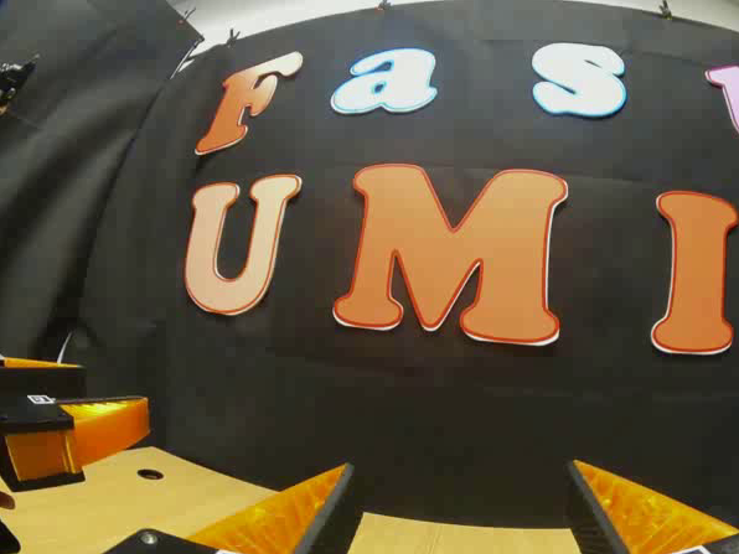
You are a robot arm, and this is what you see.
What is the distance between the camera and pixel 491,76?
It's about 64.5 centimeters away.

If I'm looking through this camera, how far away is pixel 170,434?
Depth: 73.4 centimeters.

What's the straight distance from pixel 337,78 over to pixel 584,144?
About 54.4 centimeters apart.

I'd like to know the distance between pixel 563,184 and pixel 515,357.
I'd say 30.7 centimeters.

camera to pixel 337,78 distance pls
The camera is 78.0 centimeters from pixel 337,78.

Pixel 584,144 is how far from the camera?
The depth is 54.3 centimeters.

I want to know how far pixel 515,357 is from the camera.
I'd estimate 51.5 centimeters.

